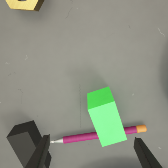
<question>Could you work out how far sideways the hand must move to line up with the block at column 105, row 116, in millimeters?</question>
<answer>For the fingers to line up with the block at column 105, row 116, the hand should shift 17 mm right.</answer>
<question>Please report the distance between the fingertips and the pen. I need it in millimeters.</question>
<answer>The straight-line distance between the gripper tips and the pen is 108 mm.</answer>
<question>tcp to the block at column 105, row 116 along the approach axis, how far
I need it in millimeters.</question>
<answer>The fingertips would draw even with the block at column 105, row 116 after a forward move of 54 mm.</answer>
